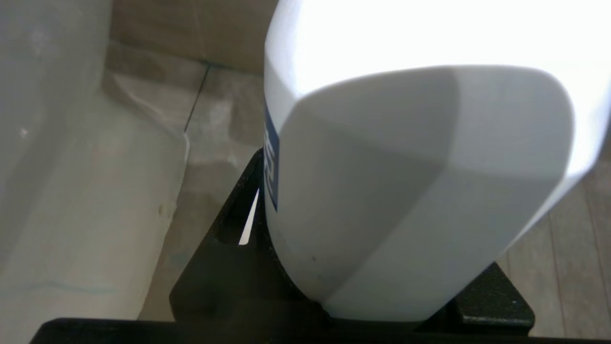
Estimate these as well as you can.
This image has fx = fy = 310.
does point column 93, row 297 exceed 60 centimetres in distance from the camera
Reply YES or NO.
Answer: NO
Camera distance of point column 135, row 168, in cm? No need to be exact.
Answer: Approx. 35 centimetres
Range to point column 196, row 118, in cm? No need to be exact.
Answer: Approx. 50 centimetres
